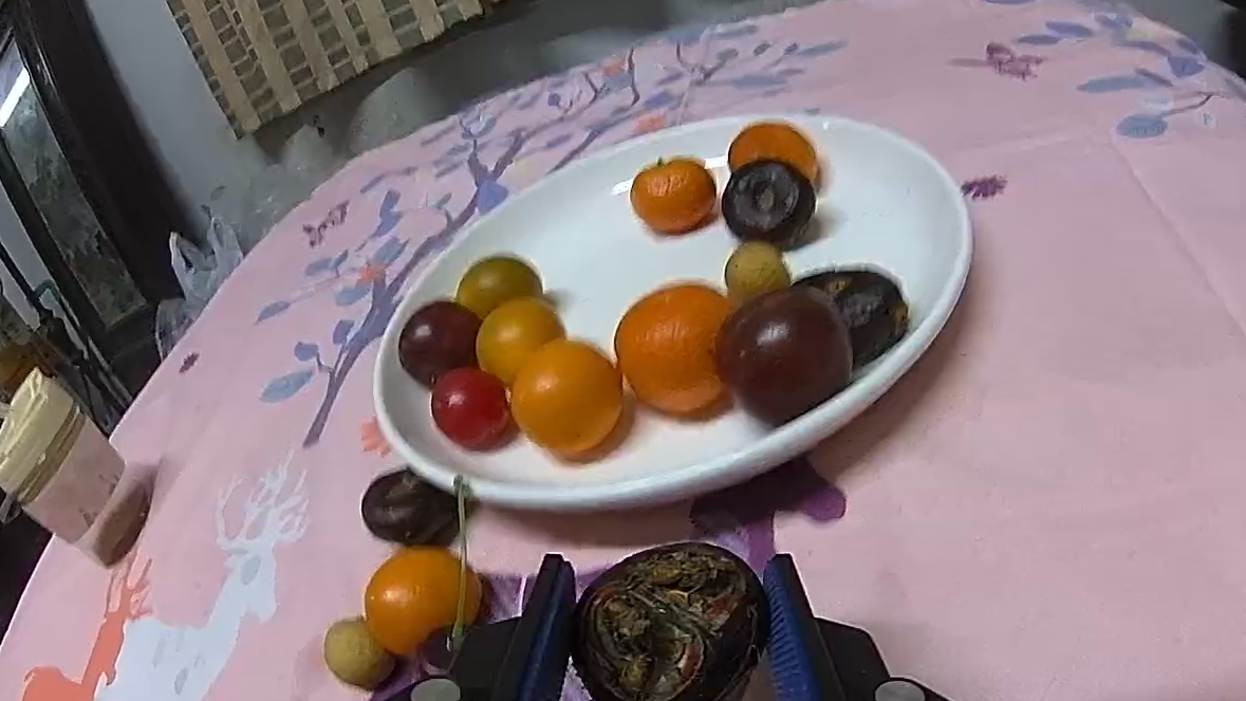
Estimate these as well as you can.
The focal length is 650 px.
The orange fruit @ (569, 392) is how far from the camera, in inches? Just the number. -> 8.2
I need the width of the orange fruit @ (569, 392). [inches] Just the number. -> 1.5
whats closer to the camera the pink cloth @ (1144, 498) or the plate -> pink cloth
